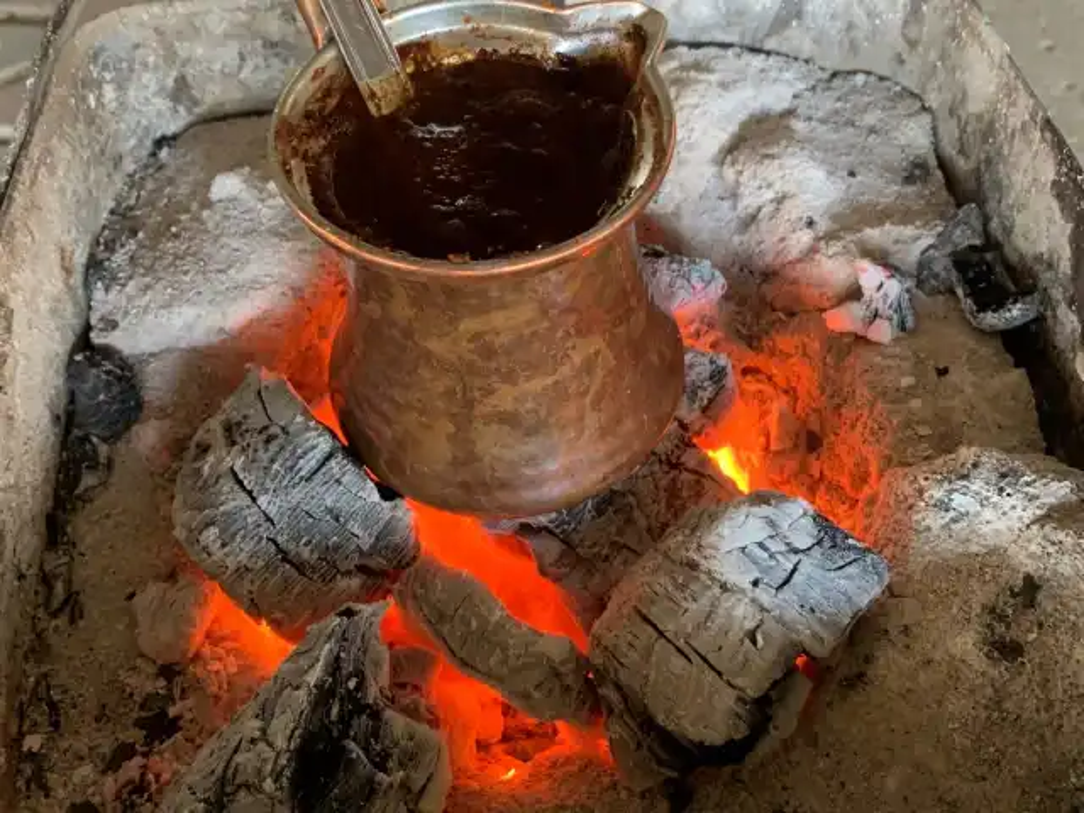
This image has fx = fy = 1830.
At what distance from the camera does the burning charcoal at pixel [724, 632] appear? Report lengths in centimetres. about 36.5 centimeters
